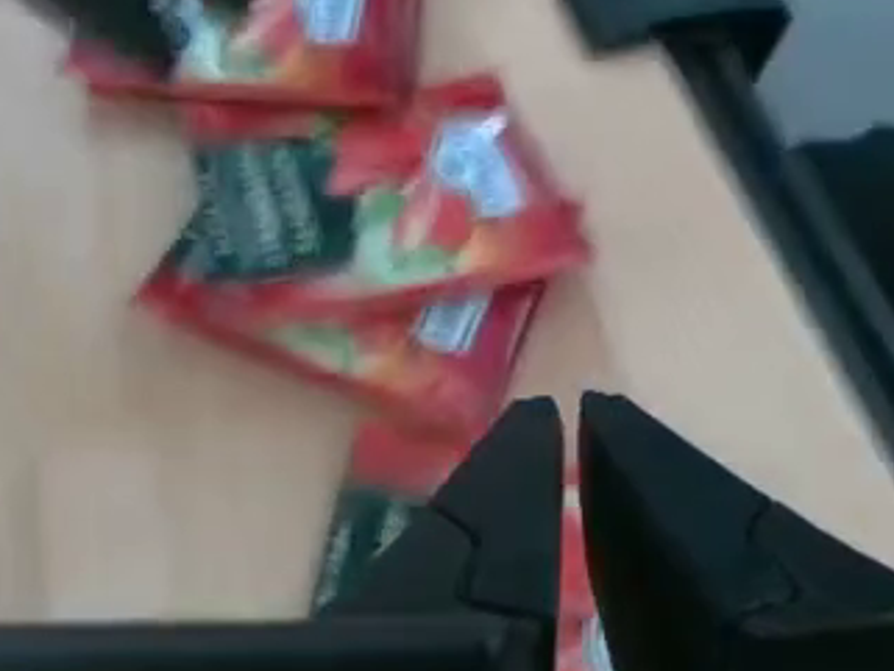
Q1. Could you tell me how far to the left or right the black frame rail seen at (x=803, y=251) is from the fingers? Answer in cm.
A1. 6.3 centimetres to the right

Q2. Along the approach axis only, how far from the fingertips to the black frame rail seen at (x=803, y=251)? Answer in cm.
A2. 9.7 centimetres

